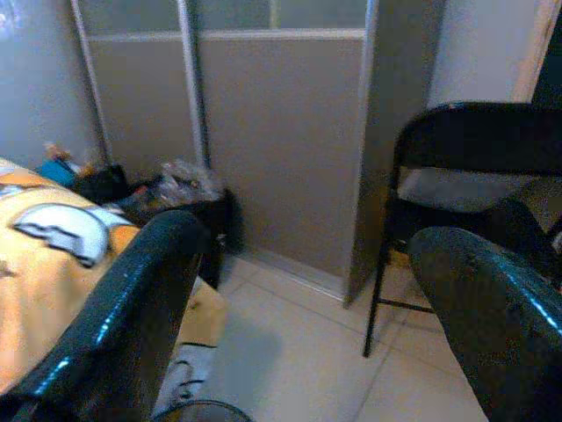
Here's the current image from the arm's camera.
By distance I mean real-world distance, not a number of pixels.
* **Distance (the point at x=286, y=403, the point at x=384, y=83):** 84.2 cm
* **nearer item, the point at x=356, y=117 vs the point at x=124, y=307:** the point at x=124, y=307
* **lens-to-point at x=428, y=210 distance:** 96.6 cm
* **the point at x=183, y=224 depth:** 8.6 cm
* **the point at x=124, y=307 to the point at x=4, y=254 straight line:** 46.6 cm
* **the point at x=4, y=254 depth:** 41.6 cm
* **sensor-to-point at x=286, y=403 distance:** 86.9 cm
